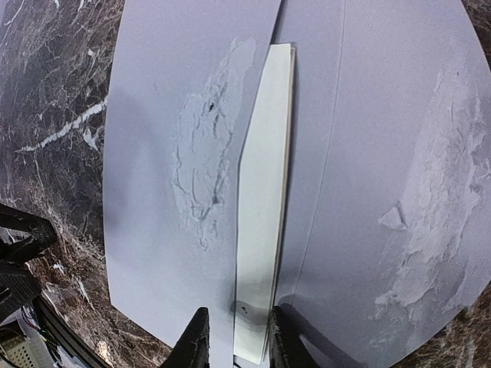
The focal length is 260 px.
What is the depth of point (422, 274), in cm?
6.7
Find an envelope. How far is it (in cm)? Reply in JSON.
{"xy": [153, 115], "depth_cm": 11.1}
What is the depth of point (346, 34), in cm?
6.9
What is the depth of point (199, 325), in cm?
7.7
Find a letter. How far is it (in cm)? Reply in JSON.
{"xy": [261, 207], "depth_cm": 9.1}
